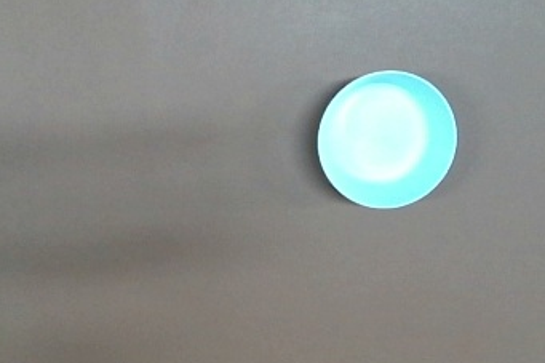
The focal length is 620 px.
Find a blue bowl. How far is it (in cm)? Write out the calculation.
Position in the image: (387, 131)
Opposite edges: (318, 139), (456, 139)
Span in pixels = 456 − 318 = 138 px
Real span ≈ 12.3 cm
Distance from the camera = focal length × real span ÷ span in pixels = 620 × 12.3 ÷ 138 = 55.3 cm
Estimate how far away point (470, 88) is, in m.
0.56
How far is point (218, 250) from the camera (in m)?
0.61
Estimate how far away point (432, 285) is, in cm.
61.0
